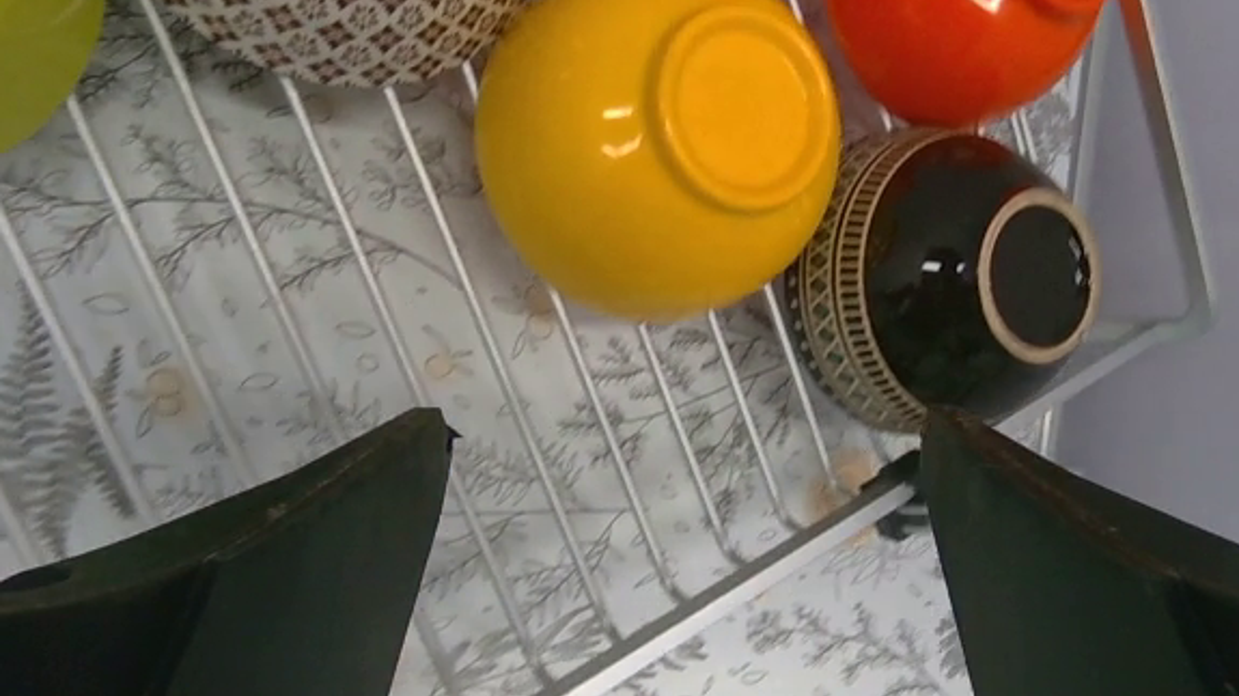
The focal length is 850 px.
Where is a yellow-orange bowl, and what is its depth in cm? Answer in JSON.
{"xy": [658, 130], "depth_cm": 20.4}
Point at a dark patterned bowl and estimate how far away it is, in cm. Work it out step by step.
Location: (944, 285)
Opposite edges: (876, 425), (1010, 152)
Span in pixels = √((1010 - 876)² + (425 - 152)²) = 304 px
Real span ≈ 9.6 cm
Distance from the camera = focal length · real span / span in pixels = 850 · 9.6 / 304 = 26.8 cm
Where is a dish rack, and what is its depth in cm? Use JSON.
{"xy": [567, 496], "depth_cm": 30.1}
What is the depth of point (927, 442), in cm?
14.5
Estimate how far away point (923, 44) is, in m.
0.270
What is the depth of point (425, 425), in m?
0.136
